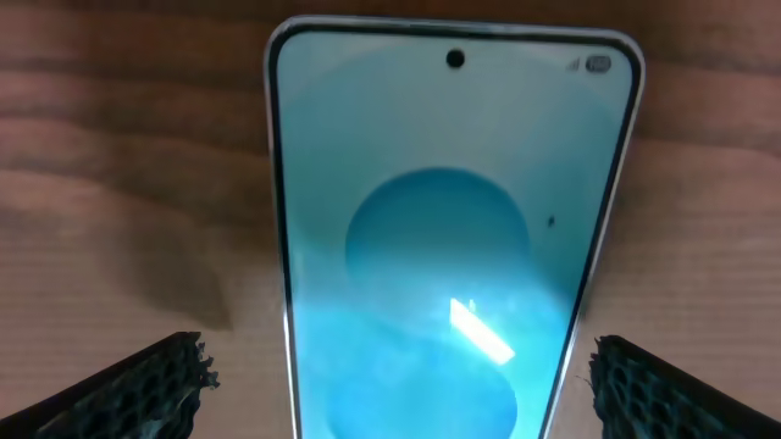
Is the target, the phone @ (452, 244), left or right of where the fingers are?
Right.

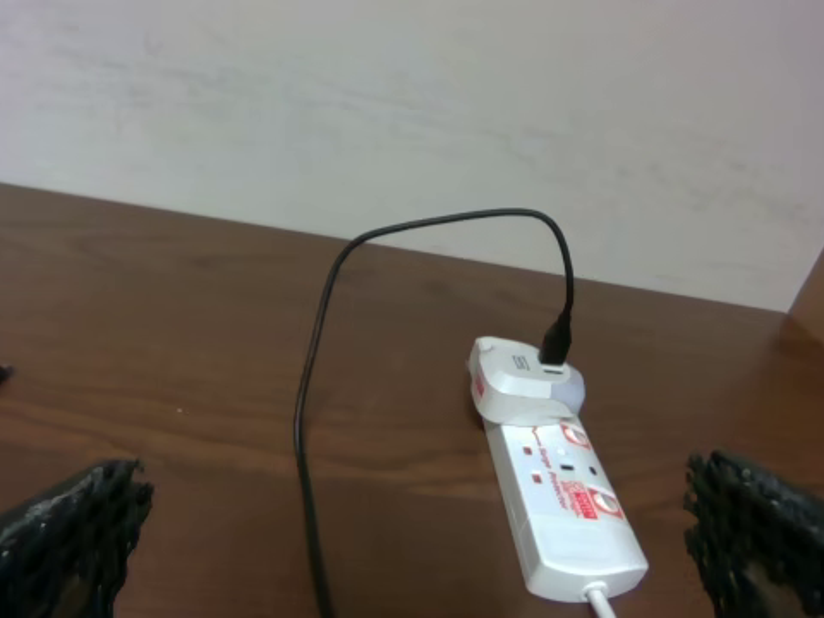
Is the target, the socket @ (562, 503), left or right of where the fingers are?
Right.

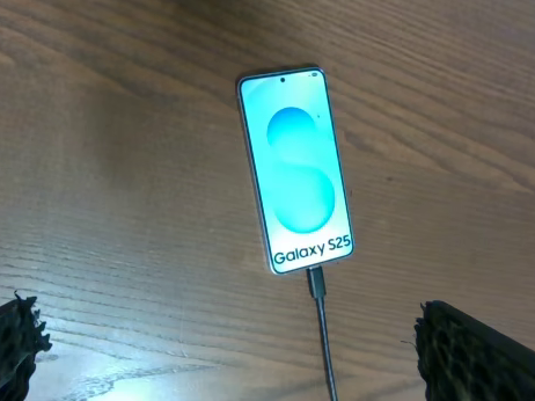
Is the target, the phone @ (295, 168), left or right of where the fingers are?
Right.

